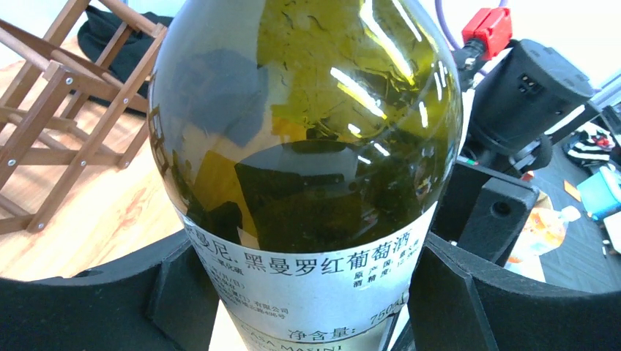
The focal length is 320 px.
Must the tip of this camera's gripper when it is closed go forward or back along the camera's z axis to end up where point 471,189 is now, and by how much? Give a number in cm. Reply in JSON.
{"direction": "forward", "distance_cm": 2.0}

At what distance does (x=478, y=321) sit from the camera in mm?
72

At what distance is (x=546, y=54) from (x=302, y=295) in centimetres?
22.9

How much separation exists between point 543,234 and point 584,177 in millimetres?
3809

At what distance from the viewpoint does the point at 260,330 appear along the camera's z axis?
0.304 ft

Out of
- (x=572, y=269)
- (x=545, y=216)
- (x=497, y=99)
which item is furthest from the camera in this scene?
(x=572, y=269)

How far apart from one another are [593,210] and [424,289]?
13.016 ft

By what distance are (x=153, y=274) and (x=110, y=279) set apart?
13 mm

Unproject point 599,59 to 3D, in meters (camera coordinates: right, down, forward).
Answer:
(0.544, -0.229, 0.600)

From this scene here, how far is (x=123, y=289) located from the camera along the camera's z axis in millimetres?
65

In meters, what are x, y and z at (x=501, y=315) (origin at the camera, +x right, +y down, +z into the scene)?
(0.038, 0.028, 0.063)

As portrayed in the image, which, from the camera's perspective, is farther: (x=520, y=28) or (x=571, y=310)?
(x=520, y=28)

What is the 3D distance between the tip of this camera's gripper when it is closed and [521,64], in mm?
161

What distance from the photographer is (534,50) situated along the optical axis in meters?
0.199

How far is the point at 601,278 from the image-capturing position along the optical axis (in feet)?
7.904

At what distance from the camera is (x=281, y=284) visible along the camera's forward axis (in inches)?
2.79

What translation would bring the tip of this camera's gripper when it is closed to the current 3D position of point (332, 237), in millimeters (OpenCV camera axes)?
(4, -7, -87)

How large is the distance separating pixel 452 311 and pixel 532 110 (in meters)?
0.169

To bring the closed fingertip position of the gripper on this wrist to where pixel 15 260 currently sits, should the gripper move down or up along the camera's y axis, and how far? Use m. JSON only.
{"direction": "down", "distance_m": 0.089}

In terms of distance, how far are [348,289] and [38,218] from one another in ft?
1.697

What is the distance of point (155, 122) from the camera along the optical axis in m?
0.068

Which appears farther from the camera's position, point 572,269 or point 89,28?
point 572,269

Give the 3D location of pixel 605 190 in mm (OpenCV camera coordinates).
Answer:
(2815, 115, 3040)

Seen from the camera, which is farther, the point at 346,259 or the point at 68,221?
the point at 68,221

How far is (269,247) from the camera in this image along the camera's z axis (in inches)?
2.53

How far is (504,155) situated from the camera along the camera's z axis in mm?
230

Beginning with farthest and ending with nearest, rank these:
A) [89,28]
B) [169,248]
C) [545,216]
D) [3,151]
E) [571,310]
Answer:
[545,216]
[89,28]
[3,151]
[169,248]
[571,310]
